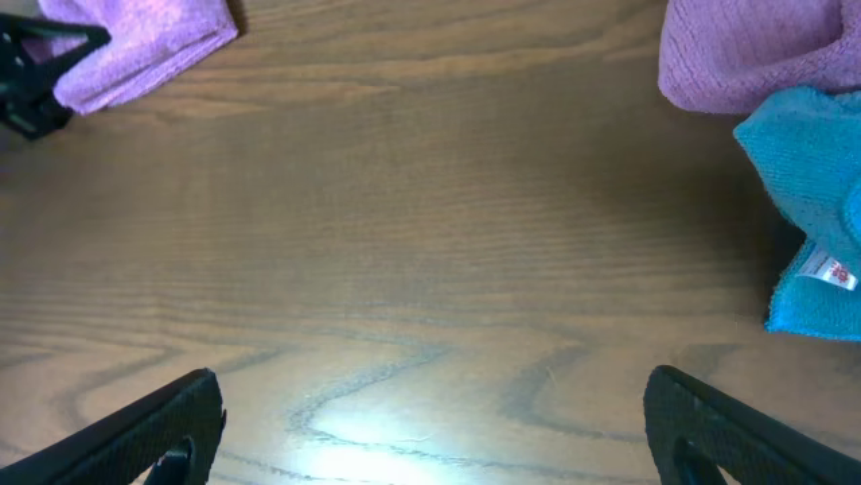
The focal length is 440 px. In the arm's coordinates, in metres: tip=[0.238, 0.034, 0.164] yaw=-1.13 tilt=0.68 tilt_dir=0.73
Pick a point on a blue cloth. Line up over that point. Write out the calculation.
Blue cloth: at (799, 134)
Where the gripper would land: (494, 360)
Error right in the picture ≈ 0.146 m
Error up in the picture ≈ 0.103 m
Picture right, in the arm's axes = (cos(yaw), sin(yaw)) = (cos(-1.13), sin(-1.13)) = (0.427, -0.904)
Picture up, in the arm's axes = (-sin(yaw), cos(yaw)) = (0.904, 0.427)
Move = error right × picture right + error up × picture up = 0.146 × (0.427, -0.904) + 0.103 × (0.904, 0.427) = (0.155, -0.088) m
Goal = tip + move = (0.238, 0.034) + (0.155, -0.088) = (0.393, -0.054) m
Length of the move = √(0.155² + (-0.088)²) = 0.178 m
Lined up to begin with (within 0.02 m)? 0.178 ≥ 0.02, so no
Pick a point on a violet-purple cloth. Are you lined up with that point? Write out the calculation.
Violet-purple cloth: at (745, 47)
Where the gripper would land: (494, 360)
Error right in the picture ≈ 0.150 m
Error up in the picture ≈ 0.175 m
Picture right, in the arm's axes = (cos(yaw), sin(yaw)) = (cos(-1.13), sin(-1.13)) = (0.427, -0.904)
Picture up, in the arm's axes = (-sin(yaw), cos(yaw)) = (0.904, 0.427)
Move = error right × picture right + error up × picture up = 0.150 × (0.427, -0.904) + 0.175 × (0.904, 0.427) = (0.222, -0.061) m
Goal = tip + move = (0.238, 0.034) + (0.222, -0.061) = (0.460, -0.027) m
Length of the move = √(0.222² + (-0.061)²) = 0.230 m
Lined up (within 0.02 m)? 0.230 ≥ 0.02, so no
